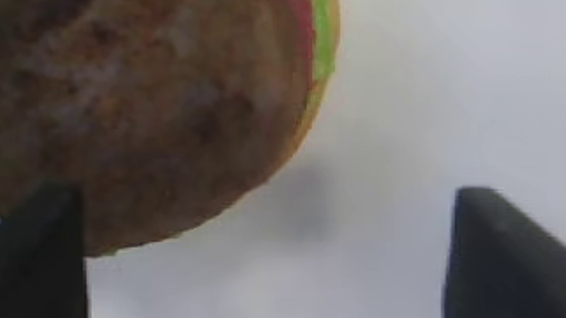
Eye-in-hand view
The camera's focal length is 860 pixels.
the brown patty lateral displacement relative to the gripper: 3.5 cm left
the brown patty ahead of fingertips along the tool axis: 7.3 cm
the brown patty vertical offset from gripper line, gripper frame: 0.5 cm up
